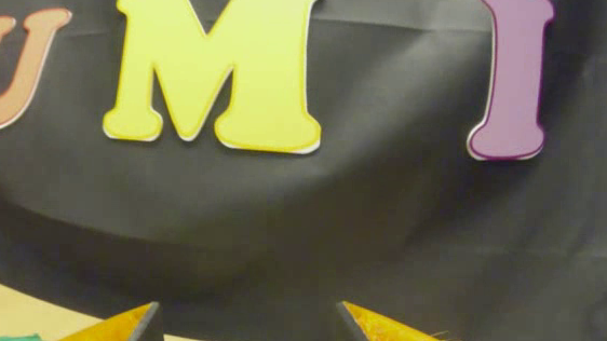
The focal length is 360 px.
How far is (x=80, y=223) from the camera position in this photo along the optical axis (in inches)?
18.47

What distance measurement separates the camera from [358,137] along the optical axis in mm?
445

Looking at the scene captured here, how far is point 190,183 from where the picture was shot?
1.533 ft

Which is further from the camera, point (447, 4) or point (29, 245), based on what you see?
point (29, 245)

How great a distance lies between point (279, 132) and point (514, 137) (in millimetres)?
341

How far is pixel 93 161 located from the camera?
1.538 feet

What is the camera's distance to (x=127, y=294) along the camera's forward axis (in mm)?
496

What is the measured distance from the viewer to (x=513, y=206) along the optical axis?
1.478 ft

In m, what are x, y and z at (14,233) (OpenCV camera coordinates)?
(-0.533, 0.145, 0.467)

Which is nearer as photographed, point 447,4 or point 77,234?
point 447,4

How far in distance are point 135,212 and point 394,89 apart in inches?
16.65

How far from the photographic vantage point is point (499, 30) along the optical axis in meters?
0.406

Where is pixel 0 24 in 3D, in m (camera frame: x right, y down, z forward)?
(-0.643, -0.363, 0.459)

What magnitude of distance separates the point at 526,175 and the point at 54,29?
2.810 feet

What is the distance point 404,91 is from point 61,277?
0.669 metres

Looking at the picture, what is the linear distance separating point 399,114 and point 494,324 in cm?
43.7

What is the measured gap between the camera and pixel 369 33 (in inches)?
17.19

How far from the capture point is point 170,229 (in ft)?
1.552

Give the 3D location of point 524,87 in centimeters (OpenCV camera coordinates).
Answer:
(33.0, -13.0, 41.6)

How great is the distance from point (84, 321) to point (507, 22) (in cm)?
86.7
